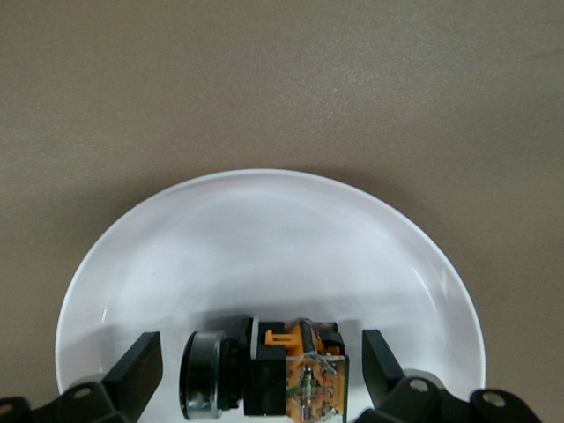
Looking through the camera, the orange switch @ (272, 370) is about 13 cm away.
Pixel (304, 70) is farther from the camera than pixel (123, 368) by 2 cm.
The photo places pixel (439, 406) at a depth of 10 cm.
